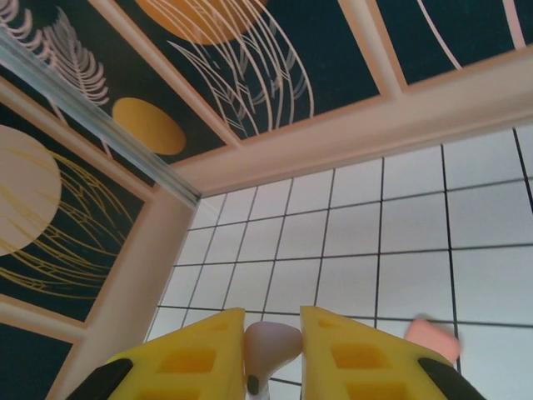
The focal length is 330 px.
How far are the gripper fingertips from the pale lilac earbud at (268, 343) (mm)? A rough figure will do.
6 millimeters.
